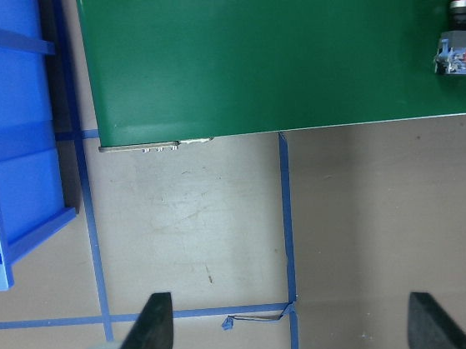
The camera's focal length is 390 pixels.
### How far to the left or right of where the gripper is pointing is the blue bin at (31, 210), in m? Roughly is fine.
0.25 m left.

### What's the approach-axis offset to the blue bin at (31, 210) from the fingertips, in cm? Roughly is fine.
23 cm.

